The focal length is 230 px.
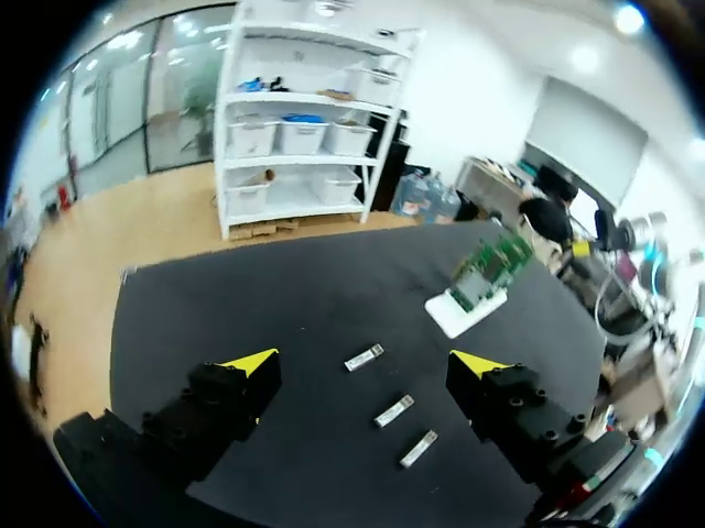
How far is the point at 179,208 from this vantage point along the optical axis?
1547mm

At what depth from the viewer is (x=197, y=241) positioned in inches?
53.17

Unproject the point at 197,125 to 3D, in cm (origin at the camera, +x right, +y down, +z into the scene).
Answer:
(-208.6, -180.7, 193.5)

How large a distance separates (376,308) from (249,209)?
54.92 inches

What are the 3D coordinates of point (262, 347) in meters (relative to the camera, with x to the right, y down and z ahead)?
(-0.132, 0.103, 0.273)

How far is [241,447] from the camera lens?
17.1cm

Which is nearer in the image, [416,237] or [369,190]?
[416,237]

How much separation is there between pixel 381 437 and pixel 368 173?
1842 millimetres

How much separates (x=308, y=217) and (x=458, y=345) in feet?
5.648

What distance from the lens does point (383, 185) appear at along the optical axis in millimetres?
2018

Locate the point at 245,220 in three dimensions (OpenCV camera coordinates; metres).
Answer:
(-0.812, -0.334, 1.423)

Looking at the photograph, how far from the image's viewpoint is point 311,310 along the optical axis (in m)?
0.337

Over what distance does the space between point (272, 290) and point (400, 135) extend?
6.530ft

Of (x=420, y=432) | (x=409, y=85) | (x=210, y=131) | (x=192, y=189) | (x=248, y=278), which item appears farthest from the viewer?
(x=210, y=131)

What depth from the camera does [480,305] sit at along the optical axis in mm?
431

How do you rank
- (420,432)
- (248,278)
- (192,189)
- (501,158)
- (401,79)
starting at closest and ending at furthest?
(420,432) → (248,278) → (401,79) → (192,189) → (501,158)

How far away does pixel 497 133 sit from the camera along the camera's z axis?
2.374 meters

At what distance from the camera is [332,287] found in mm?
382

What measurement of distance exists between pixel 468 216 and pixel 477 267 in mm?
2604

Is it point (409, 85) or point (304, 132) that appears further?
point (409, 85)

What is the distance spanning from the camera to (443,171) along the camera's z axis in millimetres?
2604

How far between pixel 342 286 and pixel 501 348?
31.9 cm

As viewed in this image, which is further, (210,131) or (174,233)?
(210,131)
